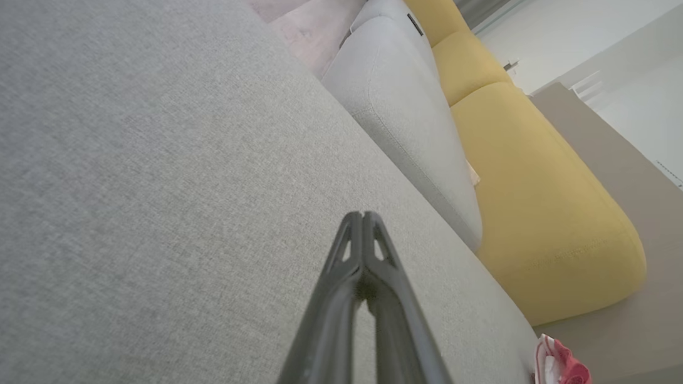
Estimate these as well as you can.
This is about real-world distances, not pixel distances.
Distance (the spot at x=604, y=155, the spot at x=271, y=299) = 1.491 meters
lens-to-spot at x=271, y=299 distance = 0.180 meters
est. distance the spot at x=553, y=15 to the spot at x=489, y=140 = 1.823 meters
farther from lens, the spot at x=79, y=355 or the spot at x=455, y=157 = The spot at x=455, y=157
